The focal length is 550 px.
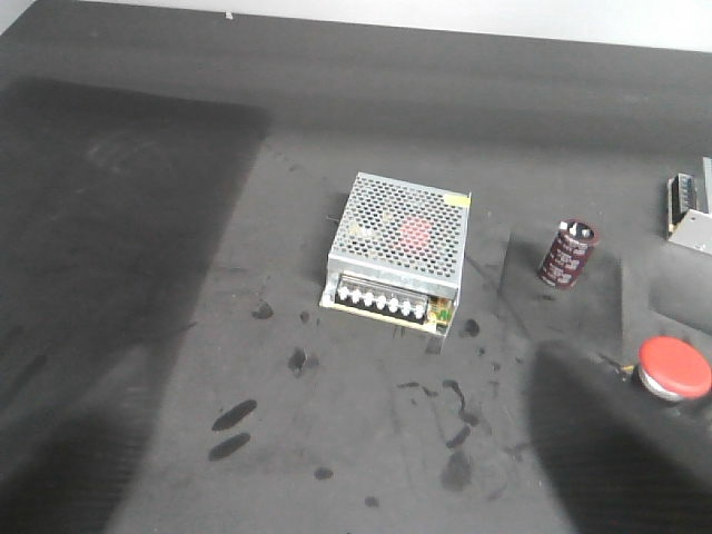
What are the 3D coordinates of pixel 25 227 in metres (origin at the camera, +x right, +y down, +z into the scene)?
(-0.254, -0.013, 0.445)

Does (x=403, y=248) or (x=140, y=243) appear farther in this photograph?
(x=140, y=243)

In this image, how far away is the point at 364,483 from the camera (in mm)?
322

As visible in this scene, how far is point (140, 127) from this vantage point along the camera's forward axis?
0.558 metres

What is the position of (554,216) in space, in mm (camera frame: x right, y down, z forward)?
(197, -25, 514)

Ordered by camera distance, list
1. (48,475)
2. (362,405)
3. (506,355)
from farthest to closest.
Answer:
(506,355) > (362,405) > (48,475)

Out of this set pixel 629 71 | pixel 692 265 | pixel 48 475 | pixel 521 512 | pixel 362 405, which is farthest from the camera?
pixel 629 71

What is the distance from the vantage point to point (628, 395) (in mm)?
83

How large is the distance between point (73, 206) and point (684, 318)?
1.657 feet

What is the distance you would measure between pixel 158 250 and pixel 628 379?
0.350m

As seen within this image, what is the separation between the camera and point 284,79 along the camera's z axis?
65.4cm

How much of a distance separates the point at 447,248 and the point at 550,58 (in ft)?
1.552

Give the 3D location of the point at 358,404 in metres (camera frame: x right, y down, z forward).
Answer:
(0.011, 0.104, 0.358)

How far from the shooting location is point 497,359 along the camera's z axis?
15.47 inches

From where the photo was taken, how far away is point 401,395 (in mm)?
365

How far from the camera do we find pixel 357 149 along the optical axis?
56.5cm

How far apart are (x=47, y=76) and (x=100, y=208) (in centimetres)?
24.4

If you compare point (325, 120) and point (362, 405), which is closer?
point (362, 405)

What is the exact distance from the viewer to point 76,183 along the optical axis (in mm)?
489

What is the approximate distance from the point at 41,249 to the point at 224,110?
24.5cm

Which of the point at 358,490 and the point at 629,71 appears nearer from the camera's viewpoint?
the point at 358,490

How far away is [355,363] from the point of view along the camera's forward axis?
0.380 meters

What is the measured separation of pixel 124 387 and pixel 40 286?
0.361 metres
